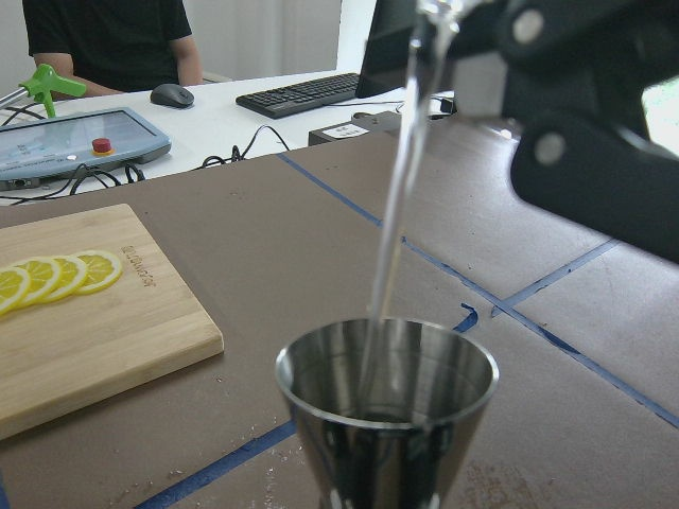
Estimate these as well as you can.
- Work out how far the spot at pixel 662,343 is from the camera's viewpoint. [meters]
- 0.431 meters
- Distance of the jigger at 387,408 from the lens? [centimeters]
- 17.8 centimeters
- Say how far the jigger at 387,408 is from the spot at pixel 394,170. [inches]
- 21.6 inches
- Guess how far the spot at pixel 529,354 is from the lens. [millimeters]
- 404 millimeters
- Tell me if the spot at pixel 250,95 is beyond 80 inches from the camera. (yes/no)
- no
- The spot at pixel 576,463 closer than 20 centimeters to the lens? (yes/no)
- no
